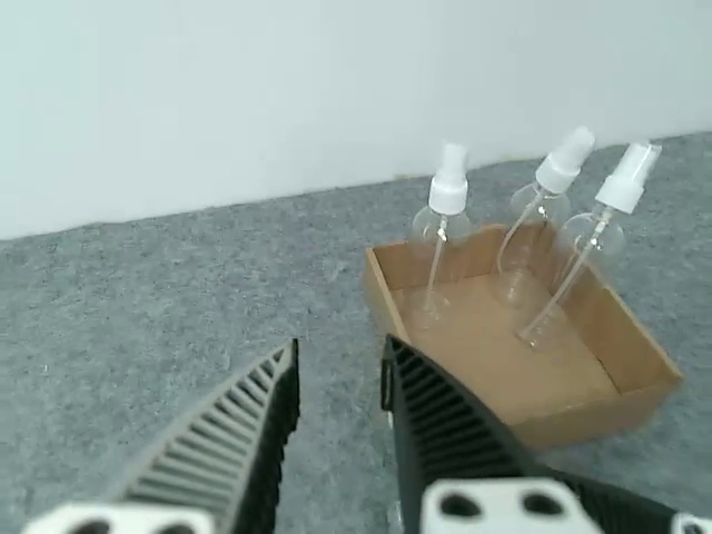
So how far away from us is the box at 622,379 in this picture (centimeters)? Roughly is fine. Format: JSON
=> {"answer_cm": 30}
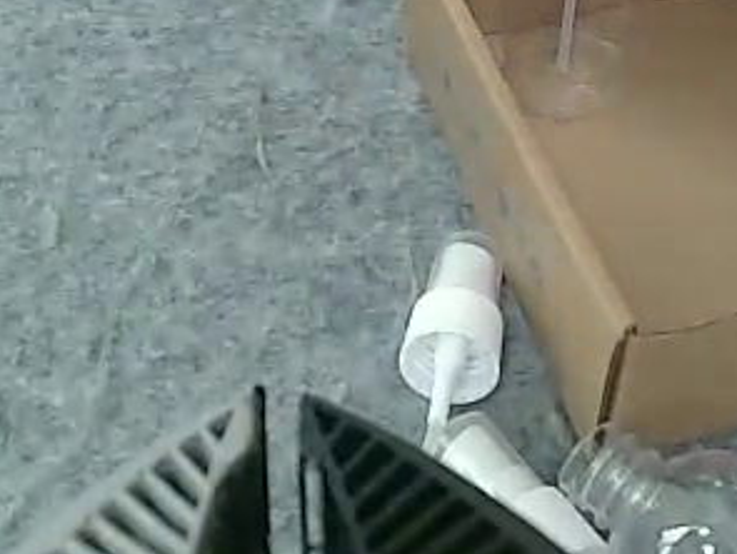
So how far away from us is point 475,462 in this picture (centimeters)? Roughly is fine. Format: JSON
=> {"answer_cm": 26}
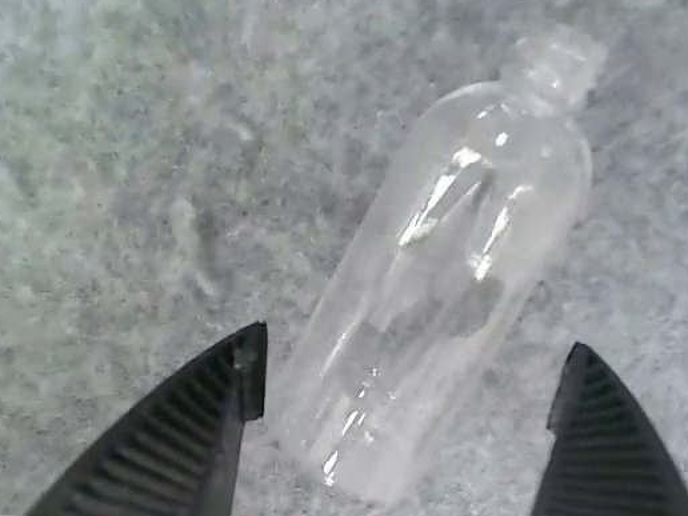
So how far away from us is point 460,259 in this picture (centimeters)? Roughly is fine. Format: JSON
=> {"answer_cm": 17}
